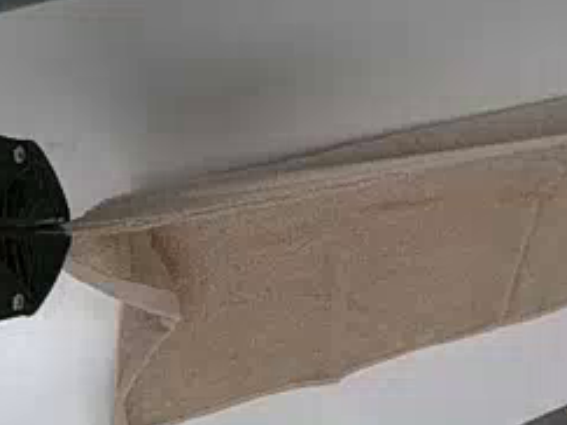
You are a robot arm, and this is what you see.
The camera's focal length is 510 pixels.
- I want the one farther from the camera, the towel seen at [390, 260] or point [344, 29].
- the towel seen at [390, 260]
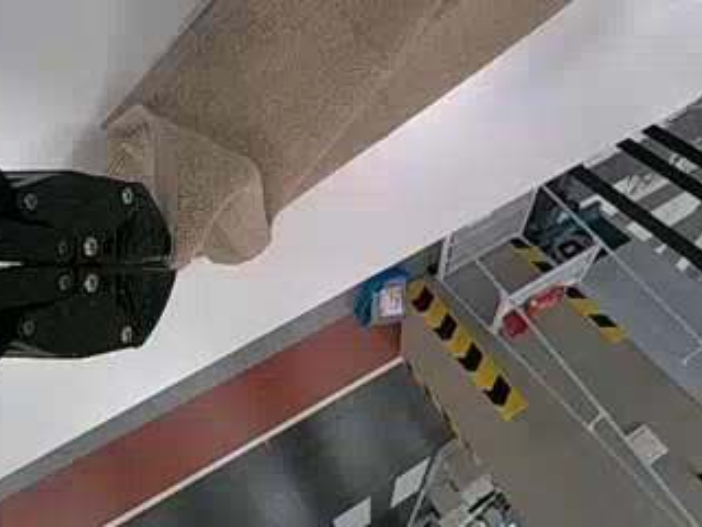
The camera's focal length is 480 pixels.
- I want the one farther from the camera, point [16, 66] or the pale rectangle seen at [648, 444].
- the pale rectangle seen at [648, 444]
